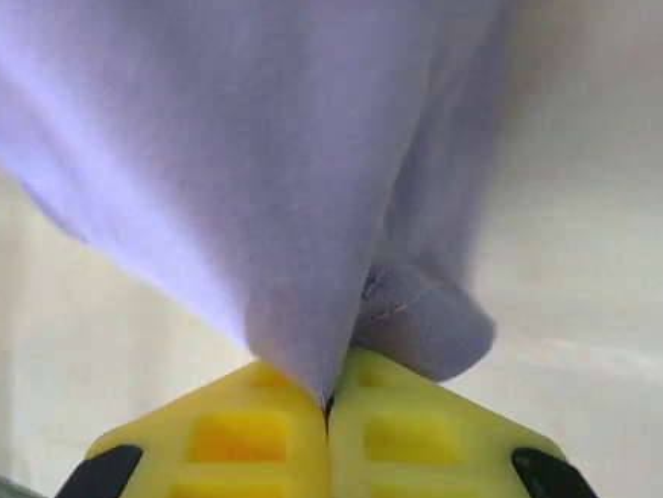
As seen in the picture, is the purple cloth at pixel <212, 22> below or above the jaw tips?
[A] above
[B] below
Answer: A
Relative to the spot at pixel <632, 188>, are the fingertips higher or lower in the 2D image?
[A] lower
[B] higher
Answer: A
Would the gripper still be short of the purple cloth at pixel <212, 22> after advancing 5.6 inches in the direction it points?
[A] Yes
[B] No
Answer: B
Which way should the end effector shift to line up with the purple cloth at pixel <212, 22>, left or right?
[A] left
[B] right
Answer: A
